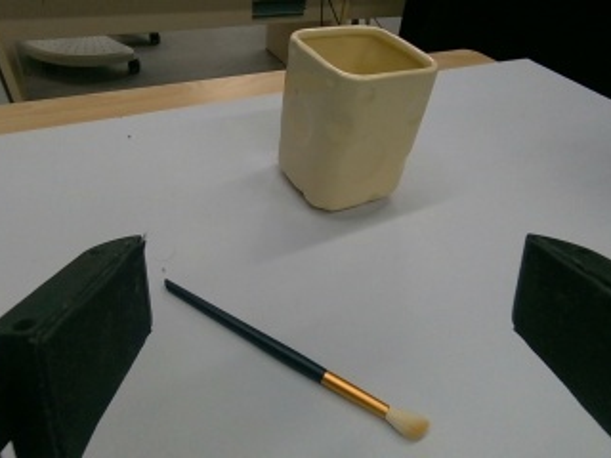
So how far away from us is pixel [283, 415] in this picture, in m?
Estimated at 0.20 meters.
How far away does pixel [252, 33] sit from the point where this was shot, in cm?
Around 226 centimeters.
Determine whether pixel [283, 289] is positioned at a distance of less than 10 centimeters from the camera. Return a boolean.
False
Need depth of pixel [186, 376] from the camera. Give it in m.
Roughly 0.21 meters.
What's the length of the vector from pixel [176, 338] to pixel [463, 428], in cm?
Approximately 16 centimeters.
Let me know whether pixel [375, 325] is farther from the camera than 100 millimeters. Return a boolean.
True
